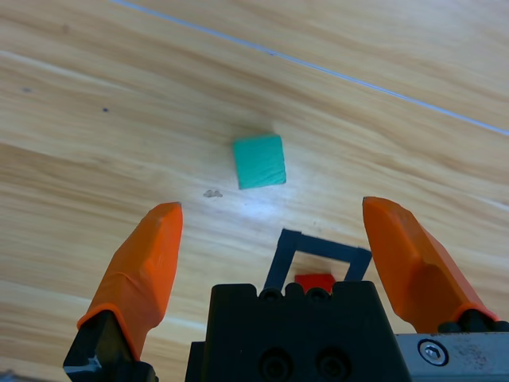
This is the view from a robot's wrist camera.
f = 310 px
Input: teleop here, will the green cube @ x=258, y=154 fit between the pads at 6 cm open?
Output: Yes
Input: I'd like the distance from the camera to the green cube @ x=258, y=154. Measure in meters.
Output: 0.255
